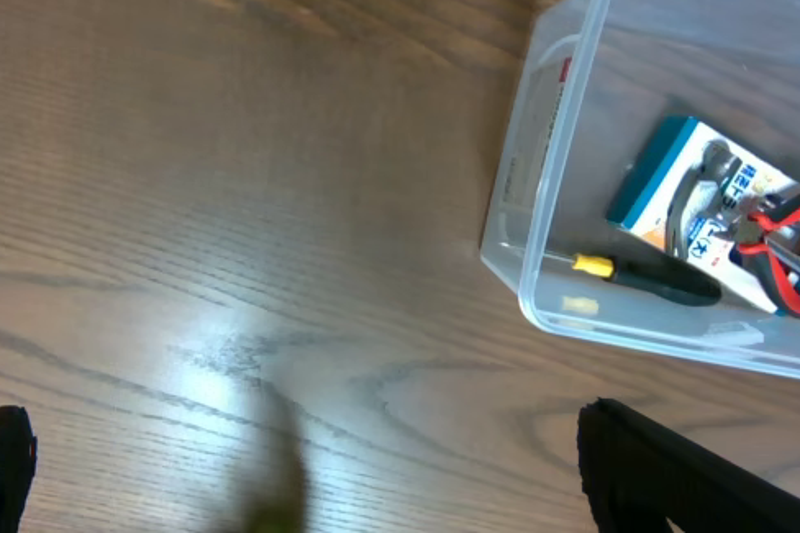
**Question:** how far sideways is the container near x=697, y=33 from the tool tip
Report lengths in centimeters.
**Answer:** right: 23.2

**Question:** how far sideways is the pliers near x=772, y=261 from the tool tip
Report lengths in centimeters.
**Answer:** right: 26.9

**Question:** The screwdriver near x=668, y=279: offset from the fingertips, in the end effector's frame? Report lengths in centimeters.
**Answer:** right: 23.0, then down: 10.9, then forward: 23.5

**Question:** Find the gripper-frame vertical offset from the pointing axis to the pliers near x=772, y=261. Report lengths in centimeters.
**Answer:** down: 7.9

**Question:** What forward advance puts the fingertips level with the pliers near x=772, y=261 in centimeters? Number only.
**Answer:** 20.6

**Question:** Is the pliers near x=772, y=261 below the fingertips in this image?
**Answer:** no

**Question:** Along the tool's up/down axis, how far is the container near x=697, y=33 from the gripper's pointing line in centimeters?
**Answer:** up: 4.2

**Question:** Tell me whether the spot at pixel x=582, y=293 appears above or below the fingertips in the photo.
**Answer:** above

